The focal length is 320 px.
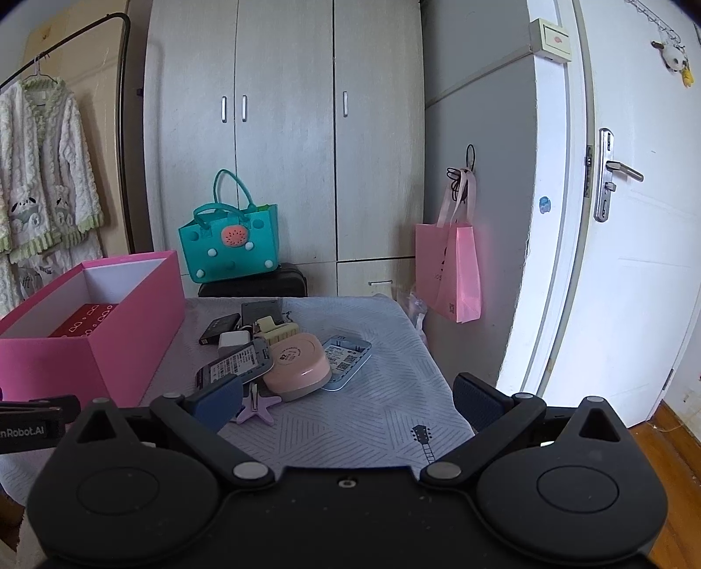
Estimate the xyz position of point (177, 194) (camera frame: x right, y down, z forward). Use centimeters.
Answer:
(-61.3, -40.0, 103.4)

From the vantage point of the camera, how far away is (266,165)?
106.8 cm

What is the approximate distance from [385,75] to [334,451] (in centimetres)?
125.0

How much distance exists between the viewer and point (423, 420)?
0.30 m

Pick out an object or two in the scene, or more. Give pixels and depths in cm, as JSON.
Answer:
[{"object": "round pink case", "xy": [300, 363], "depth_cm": 33.2}, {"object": "patterned cloth", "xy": [373, 420], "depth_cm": 29.9}, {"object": "white door", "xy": [614, 218], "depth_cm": 62.2}, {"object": "purple star charm", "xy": [260, 404], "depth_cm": 31.0}, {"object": "hanging pink paper bag", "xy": [451, 272], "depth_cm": 88.7}, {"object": "open pink box", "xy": [109, 332], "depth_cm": 25.1}]

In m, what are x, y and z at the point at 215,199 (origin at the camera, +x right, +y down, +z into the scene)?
(-0.469, -0.379, 1.070)

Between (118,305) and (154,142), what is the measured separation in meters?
1.00

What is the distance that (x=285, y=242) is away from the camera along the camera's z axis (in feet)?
3.94

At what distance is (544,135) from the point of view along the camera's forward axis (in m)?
0.57

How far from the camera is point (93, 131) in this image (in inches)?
35.71

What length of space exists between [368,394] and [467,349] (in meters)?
0.73

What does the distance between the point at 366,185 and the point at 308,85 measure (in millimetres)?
447

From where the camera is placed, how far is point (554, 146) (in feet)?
1.89

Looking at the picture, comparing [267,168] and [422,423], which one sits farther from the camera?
[267,168]

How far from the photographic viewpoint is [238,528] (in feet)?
0.14

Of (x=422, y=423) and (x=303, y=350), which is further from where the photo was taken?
(x=303, y=350)

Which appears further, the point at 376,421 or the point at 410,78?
the point at 410,78

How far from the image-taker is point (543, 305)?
74.6cm
